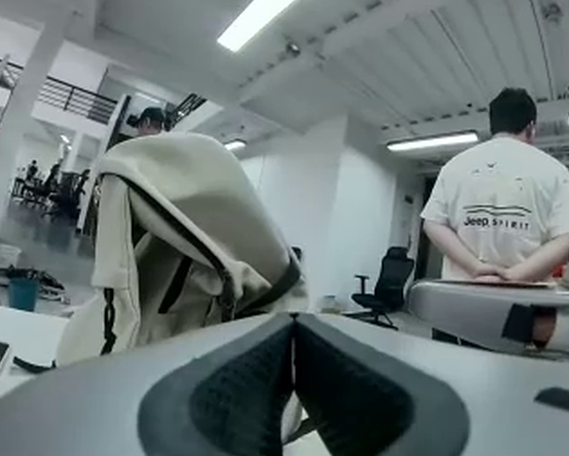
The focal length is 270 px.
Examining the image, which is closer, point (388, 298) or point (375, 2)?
point (375, 2)

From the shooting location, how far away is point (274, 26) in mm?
2072

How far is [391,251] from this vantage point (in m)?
3.60

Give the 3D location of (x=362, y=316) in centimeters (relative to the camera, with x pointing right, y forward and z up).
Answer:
(101.9, 349.4, -118.1)

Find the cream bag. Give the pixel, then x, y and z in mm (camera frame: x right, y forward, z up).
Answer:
(184, 209), at (-97, 256, 16)

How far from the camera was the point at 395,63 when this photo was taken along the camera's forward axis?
2.27 metres

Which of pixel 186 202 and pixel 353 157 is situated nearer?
pixel 186 202

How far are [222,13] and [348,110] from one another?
2.09 m

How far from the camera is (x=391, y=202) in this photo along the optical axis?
4133 mm

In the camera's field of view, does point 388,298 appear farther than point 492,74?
Yes

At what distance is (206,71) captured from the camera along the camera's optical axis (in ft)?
10.12

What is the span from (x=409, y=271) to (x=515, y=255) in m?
2.73

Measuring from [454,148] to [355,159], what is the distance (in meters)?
1.56

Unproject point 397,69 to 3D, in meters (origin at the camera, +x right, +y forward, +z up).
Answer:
(1.159, 2.353, 1.595)

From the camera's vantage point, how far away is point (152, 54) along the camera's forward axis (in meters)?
2.67

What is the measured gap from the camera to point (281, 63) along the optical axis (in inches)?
101.76

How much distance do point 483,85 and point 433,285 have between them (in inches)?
125.10

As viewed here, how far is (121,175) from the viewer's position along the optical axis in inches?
9.17
